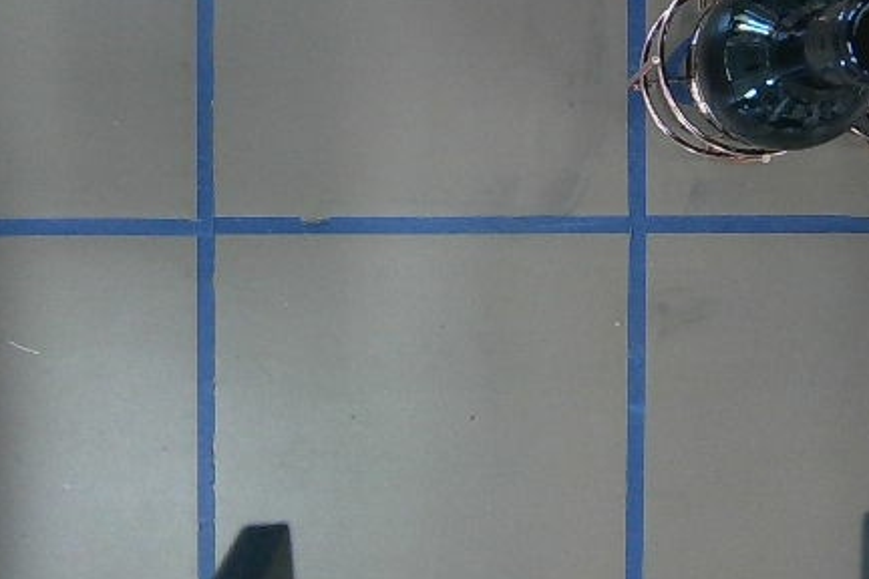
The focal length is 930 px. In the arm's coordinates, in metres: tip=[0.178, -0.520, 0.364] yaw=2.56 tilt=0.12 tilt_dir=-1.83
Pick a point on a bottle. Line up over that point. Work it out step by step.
Bottle: at (789, 55)
Where the gripper would land: (551, 316)
Error right in the picture ≈ 0.082 m
Error up in the picture ≈ 0.112 m
Picture right, in the arm's axes = (cos(yaw), sin(yaw)) = (cos(2.56), sin(2.56)) = (-0.836, 0.549)
Picture up, in the arm's axes = (-sin(yaw), cos(yaw)) = (-0.549, -0.836)
Move = error right * picture right + error up * picture up = 0.082 * (-0.836, 0.549) + 0.112 * (-0.549, -0.836) = (-0.130, -0.049) m
Target = tip + move = (0.178, -0.520) + (-0.130, -0.049) = (0.048, -0.569) m
Length of the move = sqrt((-0.130)^2 + (-0.049)^2) = 0.139 m
Lined up before the move (within 0.02 m)? 0.139 >= 0.02, so no
